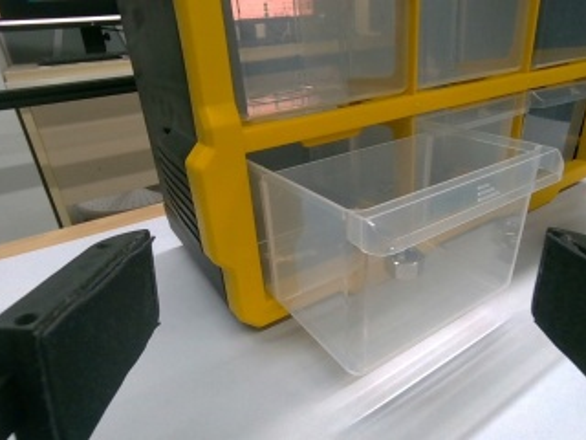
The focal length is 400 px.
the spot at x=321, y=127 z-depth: 21.0 cm
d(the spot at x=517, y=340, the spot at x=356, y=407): 10.0 cm
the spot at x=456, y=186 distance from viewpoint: 14.7 cm
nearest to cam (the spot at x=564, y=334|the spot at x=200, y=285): the spot at x=564, y=334
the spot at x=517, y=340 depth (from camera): 21.2 cm
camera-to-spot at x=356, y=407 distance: 18.2 cm
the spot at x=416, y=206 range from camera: 13.9 cm
